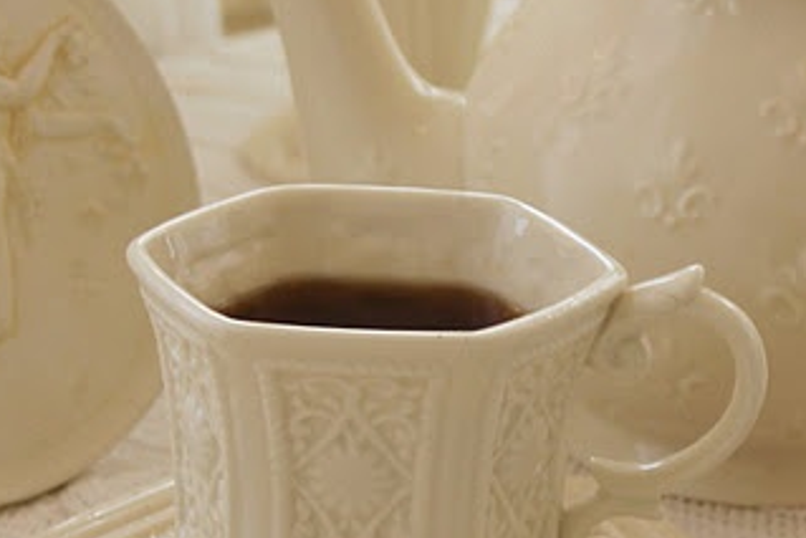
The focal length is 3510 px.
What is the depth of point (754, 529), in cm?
80.8
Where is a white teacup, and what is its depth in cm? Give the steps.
Pixel: (397, 423)
Opposite edges: (180, 508), (716, 296)
Size in the image = sqrt((716 - 180)**2 + (508 - 296)**2) = 576 px
Actual size ~ 11.3 cm
Distance = focal length * actual size / size in the image = 3510 * 11.3 / 576 = 68.9 cm
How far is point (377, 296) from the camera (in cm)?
72.4
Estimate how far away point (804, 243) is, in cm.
78.5
